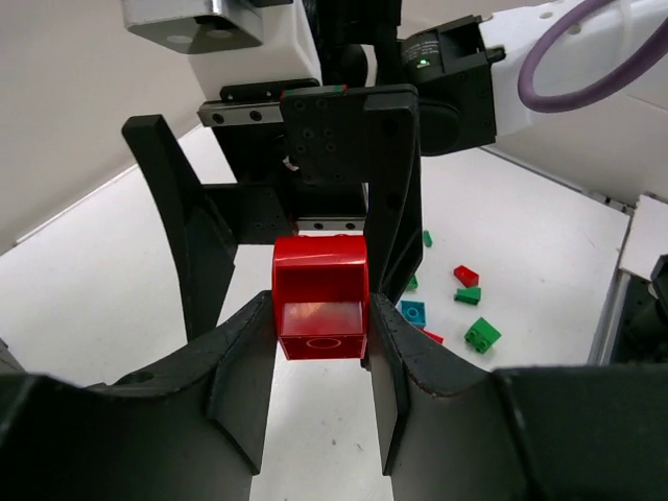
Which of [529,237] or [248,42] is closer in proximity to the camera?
[248,42]

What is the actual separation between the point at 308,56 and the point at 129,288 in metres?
0.441

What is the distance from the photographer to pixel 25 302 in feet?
1.626

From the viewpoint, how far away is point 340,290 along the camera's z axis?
139 millimetres

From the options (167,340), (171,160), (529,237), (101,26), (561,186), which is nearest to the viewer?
(171,160)

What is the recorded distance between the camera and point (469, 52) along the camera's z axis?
241 millimetres

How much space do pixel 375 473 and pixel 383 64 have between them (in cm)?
37.6

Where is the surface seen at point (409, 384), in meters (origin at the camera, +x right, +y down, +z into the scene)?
(0.013, 0.022, 0.070)

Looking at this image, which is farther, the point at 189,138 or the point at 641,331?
the point at 189,138

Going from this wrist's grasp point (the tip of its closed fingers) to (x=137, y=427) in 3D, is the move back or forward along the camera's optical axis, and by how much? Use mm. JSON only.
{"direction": "back", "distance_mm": 100}

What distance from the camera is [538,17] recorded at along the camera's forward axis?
23.9 centimetres

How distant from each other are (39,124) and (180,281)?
471 mm

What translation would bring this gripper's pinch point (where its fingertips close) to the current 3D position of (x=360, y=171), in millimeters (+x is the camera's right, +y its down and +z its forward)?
(17, -58, 50)

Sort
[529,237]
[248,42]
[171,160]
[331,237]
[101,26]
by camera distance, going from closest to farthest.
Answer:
[331,237] < [248,42] < [171,160] < [101,26] < [529,237]

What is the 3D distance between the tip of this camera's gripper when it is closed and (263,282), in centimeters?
39.9

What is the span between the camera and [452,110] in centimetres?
23.7

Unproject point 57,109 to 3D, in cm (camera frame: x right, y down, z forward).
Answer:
(-36.7, -19.4, 53.1)

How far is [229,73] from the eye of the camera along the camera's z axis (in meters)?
0.185

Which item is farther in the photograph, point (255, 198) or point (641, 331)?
point (641, 331)

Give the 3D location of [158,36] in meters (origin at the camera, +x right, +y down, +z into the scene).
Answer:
(-0.069, -0.085, 0.156)

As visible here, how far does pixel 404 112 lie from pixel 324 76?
8.3 centimetres

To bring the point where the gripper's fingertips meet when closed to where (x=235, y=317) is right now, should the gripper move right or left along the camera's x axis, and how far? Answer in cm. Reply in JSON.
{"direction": "left", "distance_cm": 2.3}

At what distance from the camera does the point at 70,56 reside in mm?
512

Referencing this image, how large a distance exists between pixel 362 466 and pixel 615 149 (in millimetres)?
641

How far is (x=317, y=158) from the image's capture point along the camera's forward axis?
0.198 metres

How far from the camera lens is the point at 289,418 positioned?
43.8 centimetres

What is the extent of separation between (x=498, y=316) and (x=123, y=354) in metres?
0.463
